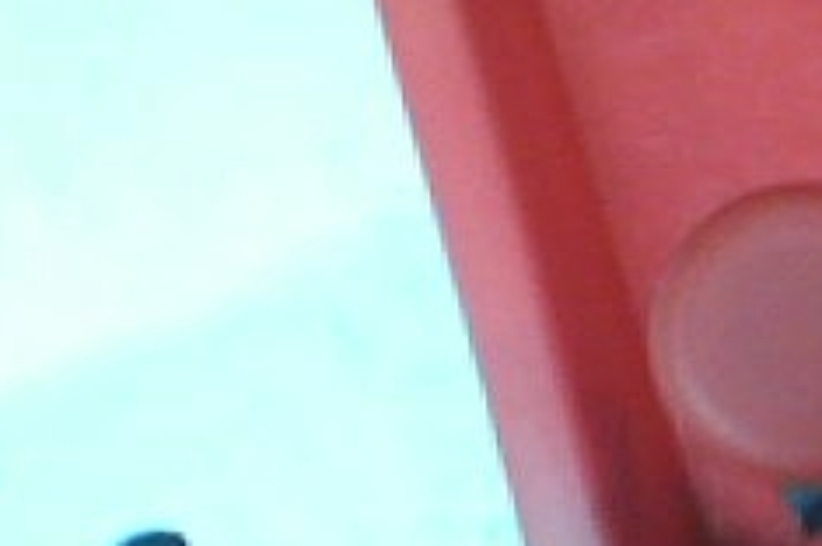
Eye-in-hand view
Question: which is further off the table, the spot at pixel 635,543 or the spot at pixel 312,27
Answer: spot at pixel 635,543

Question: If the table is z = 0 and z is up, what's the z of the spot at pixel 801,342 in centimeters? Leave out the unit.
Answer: 8.0

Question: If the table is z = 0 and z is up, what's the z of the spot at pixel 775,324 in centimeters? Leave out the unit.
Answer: 8.0

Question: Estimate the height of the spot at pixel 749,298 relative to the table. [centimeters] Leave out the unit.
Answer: 8.0

